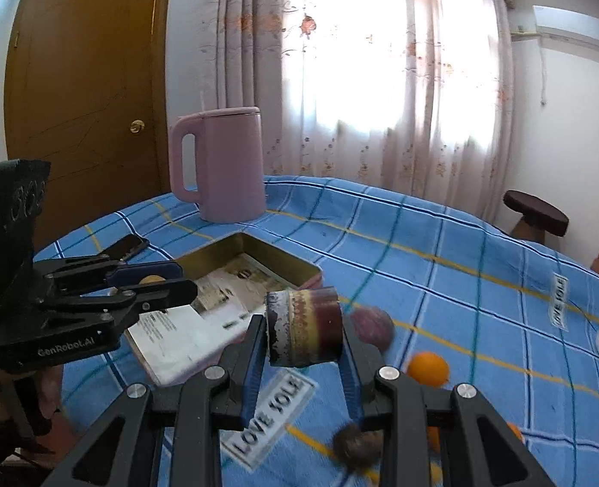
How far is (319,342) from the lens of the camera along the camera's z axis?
0.307 ft

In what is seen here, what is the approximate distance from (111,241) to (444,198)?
1.83 metres

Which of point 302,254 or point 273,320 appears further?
point 302,254

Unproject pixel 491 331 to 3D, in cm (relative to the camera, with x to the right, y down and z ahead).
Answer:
(22.8, 10.1, 23.8)

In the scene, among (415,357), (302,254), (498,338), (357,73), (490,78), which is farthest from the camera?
(490,78)

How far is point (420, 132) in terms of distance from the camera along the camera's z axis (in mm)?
1293

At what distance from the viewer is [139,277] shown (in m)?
0.17

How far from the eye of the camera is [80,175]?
0.78 metres

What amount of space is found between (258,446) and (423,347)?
0.18 meters

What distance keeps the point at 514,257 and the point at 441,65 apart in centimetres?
146.3

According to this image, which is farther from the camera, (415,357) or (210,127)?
(210,127)

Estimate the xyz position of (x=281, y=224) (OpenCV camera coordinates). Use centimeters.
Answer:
(-3.3, -3.4, 47.5)

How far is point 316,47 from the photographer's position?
35.64 inches

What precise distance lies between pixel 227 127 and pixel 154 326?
13.31 inches

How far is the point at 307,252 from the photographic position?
1.290ft

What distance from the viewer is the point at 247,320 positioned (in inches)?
10.52

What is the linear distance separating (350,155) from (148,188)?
973 millimetres

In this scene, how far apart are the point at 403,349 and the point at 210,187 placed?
1.343ft

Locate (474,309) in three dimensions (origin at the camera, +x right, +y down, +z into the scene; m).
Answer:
(0.222, 0.081, 0.273)

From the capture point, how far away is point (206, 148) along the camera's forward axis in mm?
430

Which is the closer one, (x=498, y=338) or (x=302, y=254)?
(x=498, y=338)

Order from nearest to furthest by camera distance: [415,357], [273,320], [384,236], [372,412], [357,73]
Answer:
[372,412] → [273,320] → [415,357] → [384,236] → [357,73]

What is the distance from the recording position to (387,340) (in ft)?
0.68
